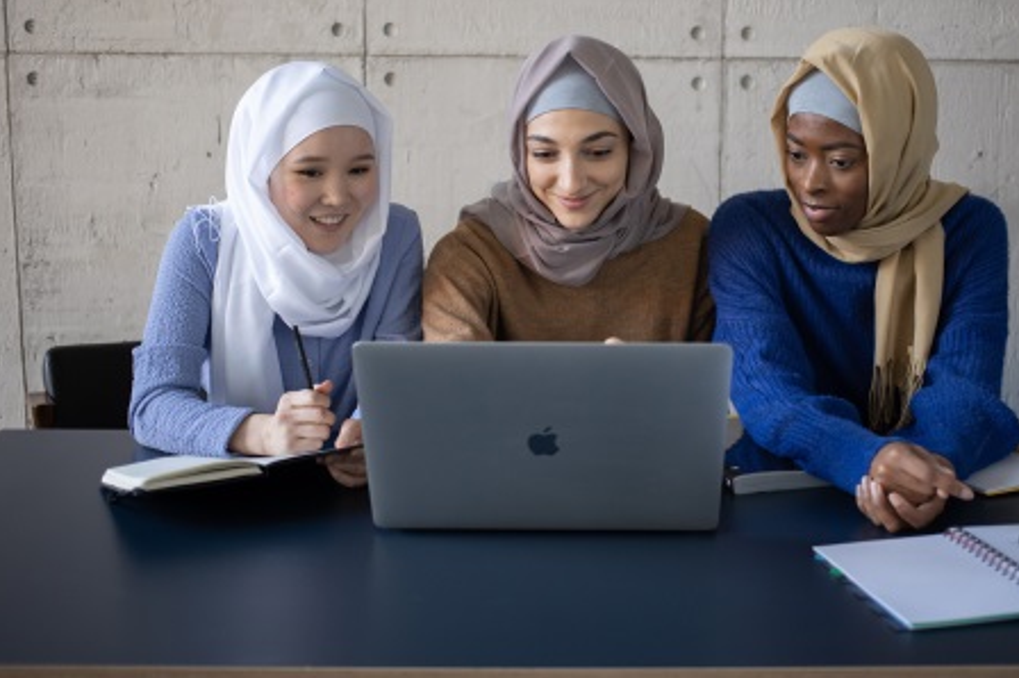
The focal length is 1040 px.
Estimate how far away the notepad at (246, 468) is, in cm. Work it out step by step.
Edge pixels: (100, 481), (360, 447)
Physical size ≈ 34.6 cm
Size in the image = sqrt((360 - 100)^2 + (481 - 447)^2) = 262 px
Distance = focal length * physical size / size in the image = 1040 * 34.6 / 262 = 137.3 cm
